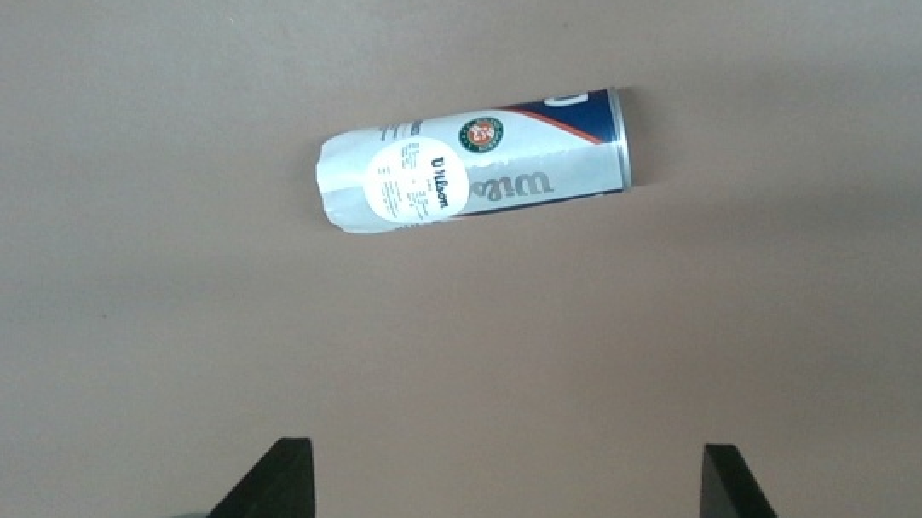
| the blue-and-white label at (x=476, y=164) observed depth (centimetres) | 44 |
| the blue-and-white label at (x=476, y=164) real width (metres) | 0.07 |
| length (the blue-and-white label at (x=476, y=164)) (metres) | 0.21 |
